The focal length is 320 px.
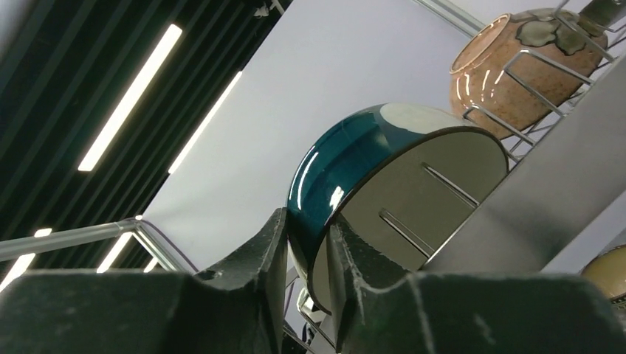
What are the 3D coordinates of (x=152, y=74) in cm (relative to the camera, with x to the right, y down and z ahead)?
(-104.3, -67.8, 208.0)

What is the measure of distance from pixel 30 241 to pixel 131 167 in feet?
6.450

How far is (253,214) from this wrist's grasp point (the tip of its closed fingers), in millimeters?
784

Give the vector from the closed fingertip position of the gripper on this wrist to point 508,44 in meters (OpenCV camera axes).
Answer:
(0.160, -0.124, 0.105)

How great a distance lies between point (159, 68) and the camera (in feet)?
7.013

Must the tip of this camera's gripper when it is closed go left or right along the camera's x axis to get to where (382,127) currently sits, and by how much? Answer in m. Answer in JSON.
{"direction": "right", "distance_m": 0.030}

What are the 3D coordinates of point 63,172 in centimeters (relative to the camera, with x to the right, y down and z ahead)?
(-155.5, -3.7, 197.9)

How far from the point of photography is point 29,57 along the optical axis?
4.792ft

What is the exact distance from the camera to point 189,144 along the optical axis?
113.86 inches

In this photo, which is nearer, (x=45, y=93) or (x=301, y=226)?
(x=301, y=226)

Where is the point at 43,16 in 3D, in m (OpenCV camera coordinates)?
(-1.188, -0.716, 1.404)

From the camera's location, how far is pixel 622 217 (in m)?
0.660

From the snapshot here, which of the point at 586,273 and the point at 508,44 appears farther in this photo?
the point at 586,273

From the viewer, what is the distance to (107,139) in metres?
2.083

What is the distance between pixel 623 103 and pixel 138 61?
227.0 centimetres

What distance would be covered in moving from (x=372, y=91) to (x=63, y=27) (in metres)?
1.566

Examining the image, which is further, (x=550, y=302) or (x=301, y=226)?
(x=301, y=226)

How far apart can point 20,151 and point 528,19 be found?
2226mm

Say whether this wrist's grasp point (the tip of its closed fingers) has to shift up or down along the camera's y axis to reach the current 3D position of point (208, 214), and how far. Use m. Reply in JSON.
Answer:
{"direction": "down", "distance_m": 0.094}

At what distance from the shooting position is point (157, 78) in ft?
7.159

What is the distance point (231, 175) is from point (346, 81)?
0.418 m

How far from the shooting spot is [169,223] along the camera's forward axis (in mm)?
995

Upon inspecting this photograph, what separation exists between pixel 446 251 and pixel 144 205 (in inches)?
126.58

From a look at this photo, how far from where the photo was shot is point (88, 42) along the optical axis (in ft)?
5.339

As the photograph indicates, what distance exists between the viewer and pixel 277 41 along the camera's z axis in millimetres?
879

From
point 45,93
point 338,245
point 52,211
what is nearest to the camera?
point 338,245

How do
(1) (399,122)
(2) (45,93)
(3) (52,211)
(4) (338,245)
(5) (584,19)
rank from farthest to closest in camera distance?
(3) (52,211) → (2) (45,93) → (5) (584,19) → (1) (399,122) → (4) (338,245)
